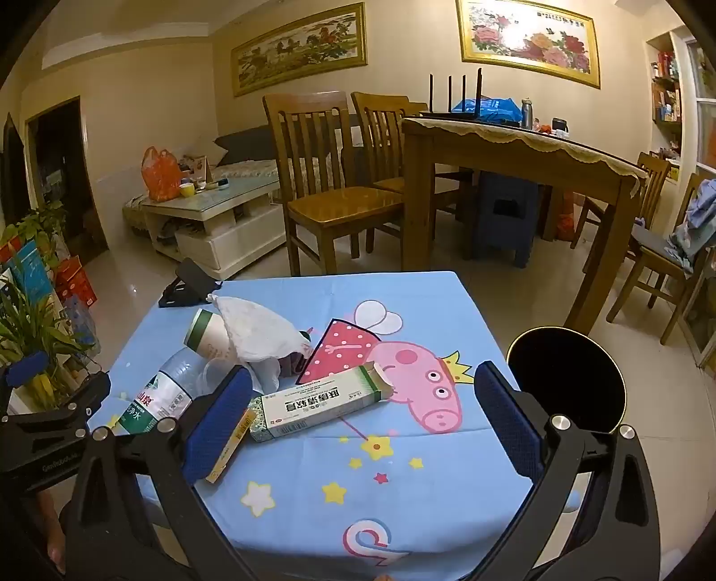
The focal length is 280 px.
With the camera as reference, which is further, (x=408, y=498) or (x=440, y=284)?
(x=440, y=284)

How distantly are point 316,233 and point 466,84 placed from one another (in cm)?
190.1

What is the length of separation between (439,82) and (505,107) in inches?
40.20

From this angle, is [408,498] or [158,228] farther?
[158,228]

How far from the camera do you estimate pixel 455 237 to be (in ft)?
5.785

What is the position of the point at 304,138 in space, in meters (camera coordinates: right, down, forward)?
(-0.256, -0.663, 1.075)

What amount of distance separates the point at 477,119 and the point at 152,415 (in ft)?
3.612

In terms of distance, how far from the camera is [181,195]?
1486 millimetres

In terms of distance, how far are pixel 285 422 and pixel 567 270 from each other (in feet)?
5.895

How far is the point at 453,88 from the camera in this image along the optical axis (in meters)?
1.701

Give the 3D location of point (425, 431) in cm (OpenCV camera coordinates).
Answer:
(6.7, 15.1, 25.5)

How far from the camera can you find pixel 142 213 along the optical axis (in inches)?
74.46

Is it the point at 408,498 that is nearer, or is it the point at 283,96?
the point at 408,498

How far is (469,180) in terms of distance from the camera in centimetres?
140.1

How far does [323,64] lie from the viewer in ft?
6.564

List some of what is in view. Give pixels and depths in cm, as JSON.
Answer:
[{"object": "stiff white-green box", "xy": [313, 407], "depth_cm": 26.2}]

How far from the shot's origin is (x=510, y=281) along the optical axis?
4.282ft

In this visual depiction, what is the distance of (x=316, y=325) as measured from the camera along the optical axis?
40.9 cm
